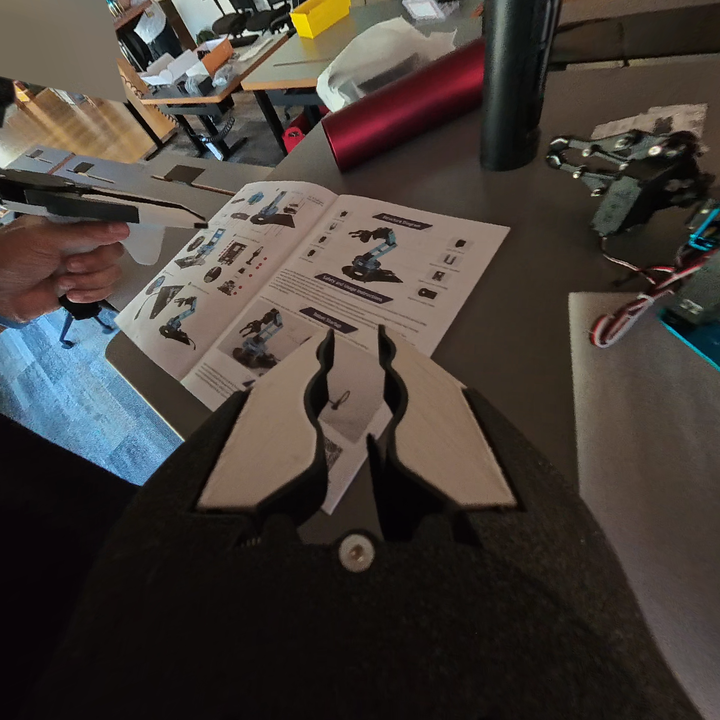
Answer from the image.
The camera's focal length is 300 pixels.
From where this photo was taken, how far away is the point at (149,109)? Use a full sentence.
The camera sees the point at (149,109) at a depth of 4390mm.

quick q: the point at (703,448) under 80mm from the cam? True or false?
False

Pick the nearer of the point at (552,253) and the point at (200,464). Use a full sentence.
Of the point at (552,253) and the point at (200,464), the lower depth value goes to the point at (200,464).

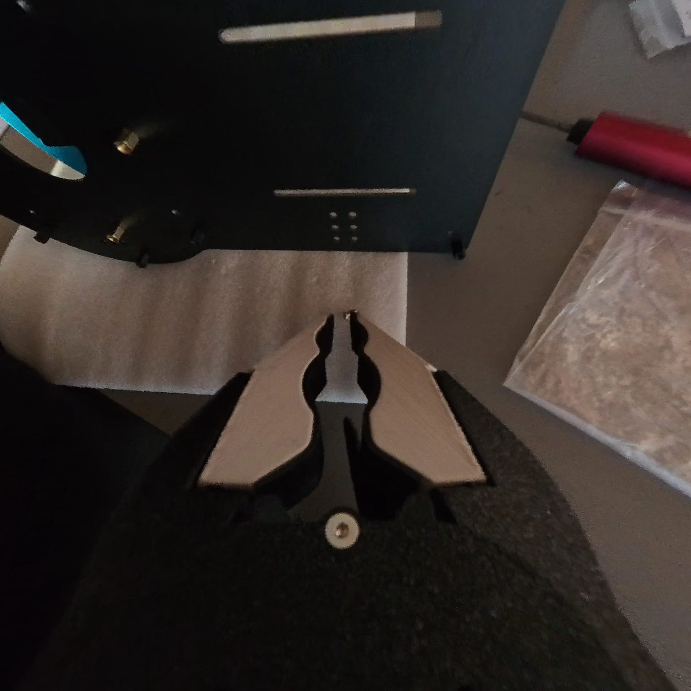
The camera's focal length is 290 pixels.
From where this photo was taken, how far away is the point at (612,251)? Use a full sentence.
The camera sees the point at (612,251) at a depth of 145mm.

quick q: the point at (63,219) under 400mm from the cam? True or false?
True

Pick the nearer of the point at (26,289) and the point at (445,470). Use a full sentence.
Of the point at (26,289) and the point at (445,470), the lower depth value goes to the point at (445,470).

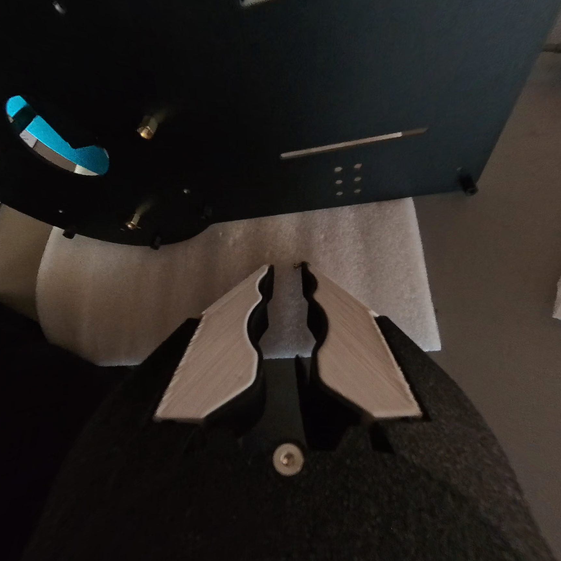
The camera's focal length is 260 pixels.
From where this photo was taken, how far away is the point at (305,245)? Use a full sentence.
The camera sees the point at (305,245) at a depth of 160mm.

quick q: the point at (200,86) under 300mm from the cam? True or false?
True

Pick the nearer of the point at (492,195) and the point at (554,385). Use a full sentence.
Of the point at (492,195) and the point at (554,385), the lower depth value goes to the point at (554,385).

